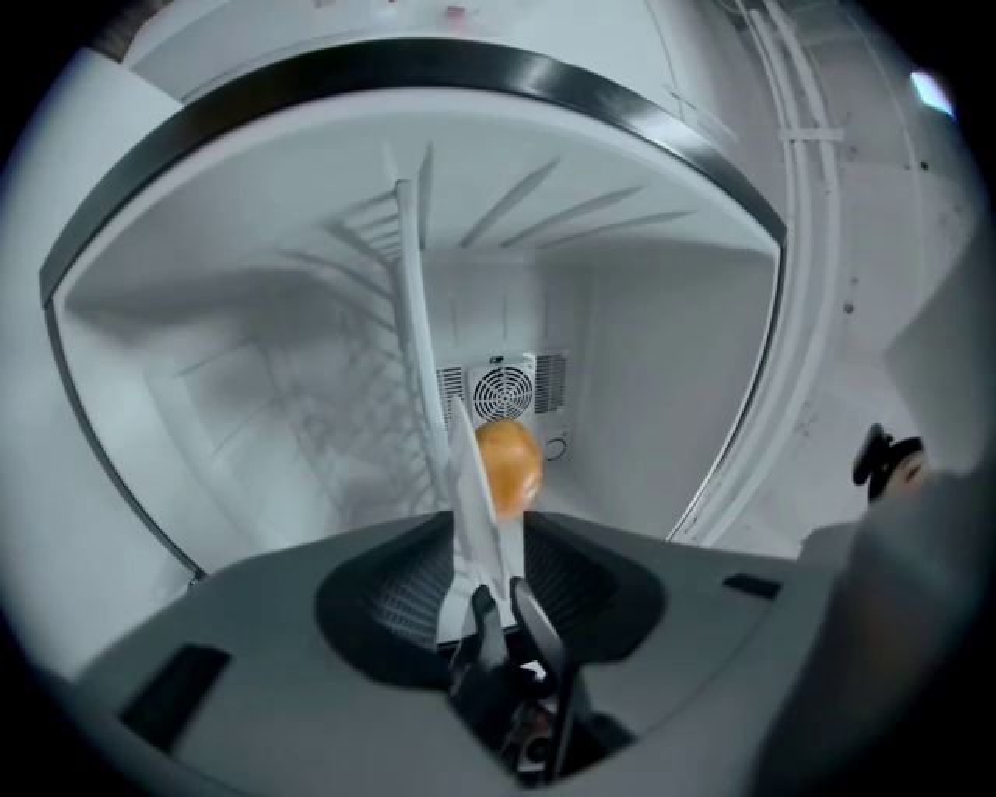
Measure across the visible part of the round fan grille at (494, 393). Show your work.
Real size ≈ 8.2 cm
Edges: (473, 393), (533, 393)
Size in pixels = 533 - 473 = 60 px
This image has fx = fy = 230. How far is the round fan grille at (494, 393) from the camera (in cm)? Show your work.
Distance = focal length * real size / size in pixels = 230 * 8.2 / 60 = 31.4 cm
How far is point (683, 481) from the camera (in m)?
0.205
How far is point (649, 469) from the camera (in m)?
0.249
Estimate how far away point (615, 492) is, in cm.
31.0
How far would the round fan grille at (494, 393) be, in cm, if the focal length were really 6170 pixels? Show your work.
Distance = focal length * real size / size in pixels = 6170 * 8.2 / 60 = 843.2 cm
